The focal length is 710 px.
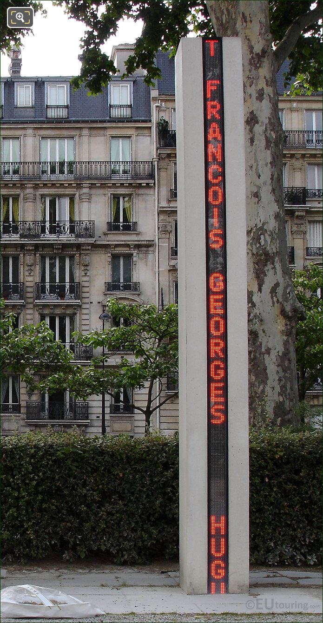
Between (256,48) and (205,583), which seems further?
(256,48)

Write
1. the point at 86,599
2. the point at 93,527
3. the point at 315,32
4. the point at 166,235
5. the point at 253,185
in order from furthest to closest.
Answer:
1. the point at 166,235
2. the point at 315,32
3. the point at 253,185
4. the point at 93,527
5. the point at 86,599

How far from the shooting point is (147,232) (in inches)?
1591

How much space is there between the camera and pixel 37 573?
28.3ft

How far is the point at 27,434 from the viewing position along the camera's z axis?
31.3ft

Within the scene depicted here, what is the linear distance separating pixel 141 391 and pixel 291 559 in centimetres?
2921

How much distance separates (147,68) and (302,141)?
82.5 feet

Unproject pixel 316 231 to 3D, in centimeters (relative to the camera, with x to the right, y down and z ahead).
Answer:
(892, -460, 4062)

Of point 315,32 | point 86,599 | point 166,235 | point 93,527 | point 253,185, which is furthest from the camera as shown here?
point 166,235

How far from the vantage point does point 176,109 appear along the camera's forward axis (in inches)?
327

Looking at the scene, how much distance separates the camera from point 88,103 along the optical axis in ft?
133

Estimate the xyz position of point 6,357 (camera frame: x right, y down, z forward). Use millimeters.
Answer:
(-5777, 1730, 26297)

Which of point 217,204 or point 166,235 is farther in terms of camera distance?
point 166,235

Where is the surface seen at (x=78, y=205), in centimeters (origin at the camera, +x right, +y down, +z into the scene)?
(-474, -607, 4047)

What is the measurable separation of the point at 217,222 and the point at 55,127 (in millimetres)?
34867

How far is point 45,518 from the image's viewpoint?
353 inches

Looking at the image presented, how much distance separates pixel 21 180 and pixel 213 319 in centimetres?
3507

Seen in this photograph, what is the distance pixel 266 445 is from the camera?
9.27 meters

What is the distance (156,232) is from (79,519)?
3185cm

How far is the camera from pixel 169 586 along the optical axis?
8.06 meters

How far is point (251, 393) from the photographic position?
11945mm

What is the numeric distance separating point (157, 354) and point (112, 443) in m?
16.1

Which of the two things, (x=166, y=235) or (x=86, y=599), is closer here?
(x=86, y=599)
